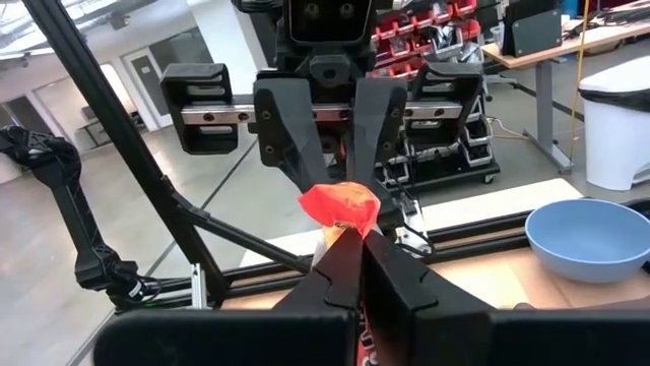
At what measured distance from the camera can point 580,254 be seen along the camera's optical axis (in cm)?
50.0

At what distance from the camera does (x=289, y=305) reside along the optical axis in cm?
5.8

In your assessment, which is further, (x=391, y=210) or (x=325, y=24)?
(x=391, y=210)

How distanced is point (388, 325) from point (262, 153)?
14.3cm

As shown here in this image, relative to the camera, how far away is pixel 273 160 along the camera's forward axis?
0.654 feet

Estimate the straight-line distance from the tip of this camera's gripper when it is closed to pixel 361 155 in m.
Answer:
0.063

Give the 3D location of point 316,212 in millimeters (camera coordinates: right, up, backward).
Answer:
(-3, -9, -112)

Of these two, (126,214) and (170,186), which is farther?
(126,214)

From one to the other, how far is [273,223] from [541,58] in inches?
80.36

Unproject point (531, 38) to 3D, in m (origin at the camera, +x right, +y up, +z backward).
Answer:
(1.116, 0.800, -1.768)

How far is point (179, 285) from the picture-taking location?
76.3 cm

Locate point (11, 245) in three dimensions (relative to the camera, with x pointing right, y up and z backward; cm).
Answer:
(-387.1, -74.0, -399.4)

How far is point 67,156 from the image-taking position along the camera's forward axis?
64.3 centimetres

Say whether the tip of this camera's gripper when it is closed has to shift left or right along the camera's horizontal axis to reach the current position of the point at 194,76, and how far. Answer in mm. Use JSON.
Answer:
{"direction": "left", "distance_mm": 81}

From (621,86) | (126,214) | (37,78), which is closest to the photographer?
(621,86)

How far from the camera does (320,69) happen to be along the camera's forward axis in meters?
0.189

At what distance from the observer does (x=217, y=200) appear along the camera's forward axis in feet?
10.951

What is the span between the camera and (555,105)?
9.191 feet

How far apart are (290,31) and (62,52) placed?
47.3 centimetres

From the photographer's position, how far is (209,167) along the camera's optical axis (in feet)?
14.114

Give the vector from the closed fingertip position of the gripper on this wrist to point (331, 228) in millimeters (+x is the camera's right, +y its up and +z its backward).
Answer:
(-9, 4, 0)

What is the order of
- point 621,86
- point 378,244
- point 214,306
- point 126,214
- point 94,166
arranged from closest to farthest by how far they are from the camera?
point 378,244 < point 214,306 < point 621,86 < point 126,214 < point 94,166

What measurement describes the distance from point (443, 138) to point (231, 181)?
12.053 ft

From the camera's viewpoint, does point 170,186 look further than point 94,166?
No

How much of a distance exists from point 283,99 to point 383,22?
1.993m

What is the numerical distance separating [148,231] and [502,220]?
10.641ft

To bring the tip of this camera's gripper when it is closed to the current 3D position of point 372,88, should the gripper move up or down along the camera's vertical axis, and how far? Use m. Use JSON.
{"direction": "up", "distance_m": 0.070}
